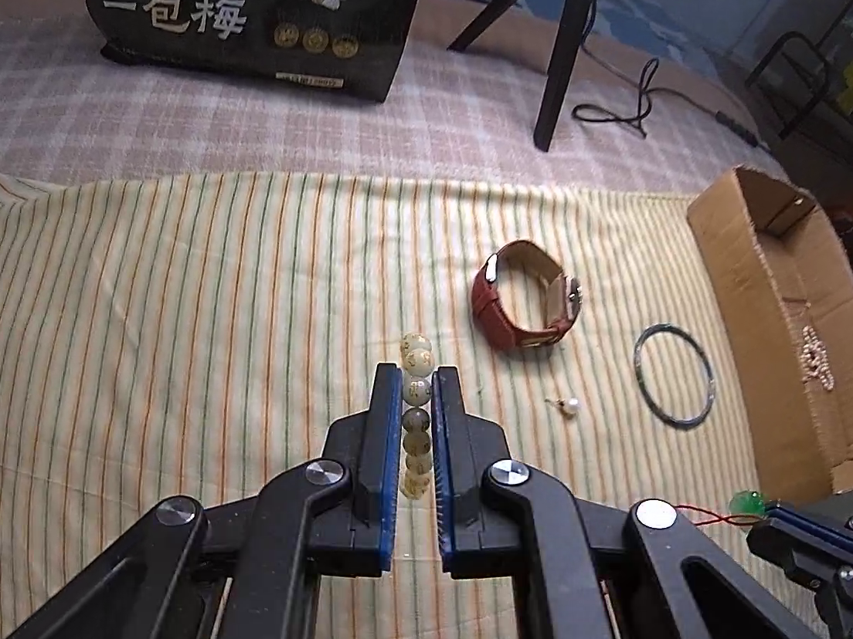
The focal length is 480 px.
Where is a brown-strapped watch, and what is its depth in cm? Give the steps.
Location: (563, 295)
Edges: (483, 266), (562, 337)
Size in pixels = sqrt((562 - 483)^2 + (337 - 266)^2) = 106 px
Physical size ≈ 5.7 cm
Depth = focal length * physical size / size in pixels = 480 * 5.7 / 106 = 25.8 cm
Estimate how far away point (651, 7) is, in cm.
74.3
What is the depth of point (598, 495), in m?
0.21
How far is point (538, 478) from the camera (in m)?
0.08
